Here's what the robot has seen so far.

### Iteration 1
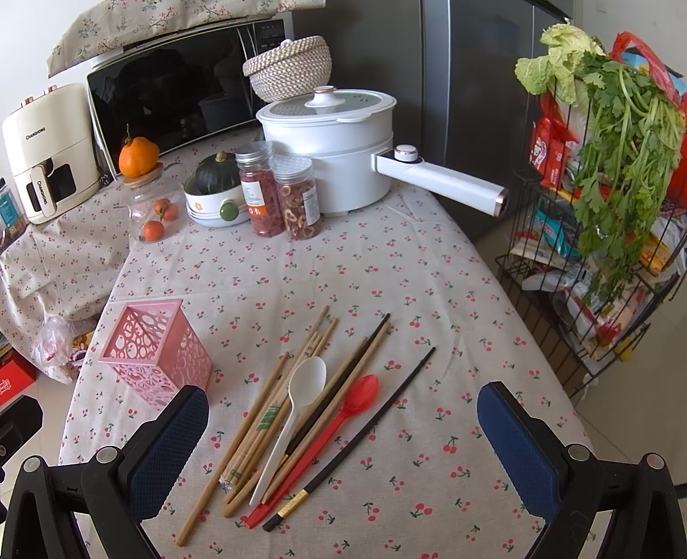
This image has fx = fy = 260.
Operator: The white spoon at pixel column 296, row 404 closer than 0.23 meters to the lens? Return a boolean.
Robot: False
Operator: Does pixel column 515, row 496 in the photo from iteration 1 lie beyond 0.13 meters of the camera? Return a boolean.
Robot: True
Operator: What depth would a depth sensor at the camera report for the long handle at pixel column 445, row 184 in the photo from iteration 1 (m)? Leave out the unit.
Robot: 0.409

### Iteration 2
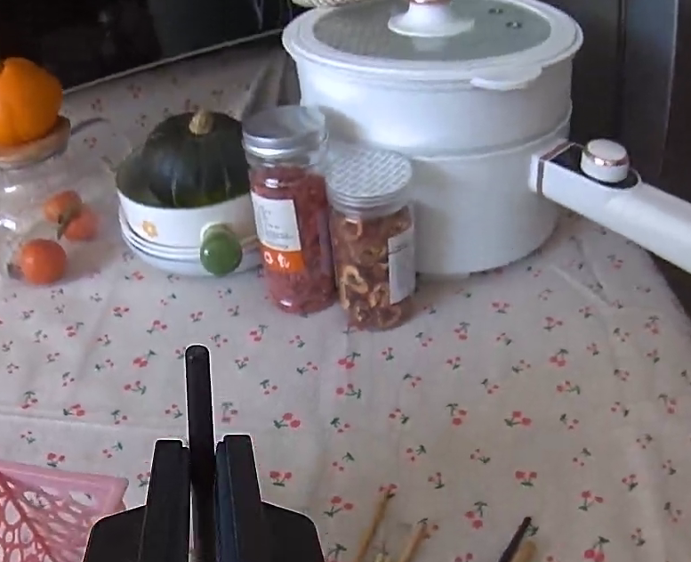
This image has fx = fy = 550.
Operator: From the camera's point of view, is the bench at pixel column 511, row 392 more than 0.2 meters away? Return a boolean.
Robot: True
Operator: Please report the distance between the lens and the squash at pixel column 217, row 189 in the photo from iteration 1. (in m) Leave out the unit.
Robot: 0.504
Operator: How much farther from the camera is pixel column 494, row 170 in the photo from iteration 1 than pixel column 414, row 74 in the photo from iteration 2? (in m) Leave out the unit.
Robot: 0.397
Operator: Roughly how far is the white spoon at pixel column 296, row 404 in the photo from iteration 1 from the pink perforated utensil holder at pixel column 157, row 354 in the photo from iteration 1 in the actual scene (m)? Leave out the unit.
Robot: 0.141
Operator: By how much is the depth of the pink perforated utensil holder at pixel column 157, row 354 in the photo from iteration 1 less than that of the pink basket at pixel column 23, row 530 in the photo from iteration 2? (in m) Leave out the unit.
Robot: 0.059
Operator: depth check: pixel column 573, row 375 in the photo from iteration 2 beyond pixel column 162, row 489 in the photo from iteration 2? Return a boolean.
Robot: True
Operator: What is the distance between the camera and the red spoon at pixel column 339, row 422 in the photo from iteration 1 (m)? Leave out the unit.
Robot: 0.276
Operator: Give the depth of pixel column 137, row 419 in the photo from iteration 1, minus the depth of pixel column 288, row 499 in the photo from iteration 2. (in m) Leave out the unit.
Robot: -0.094
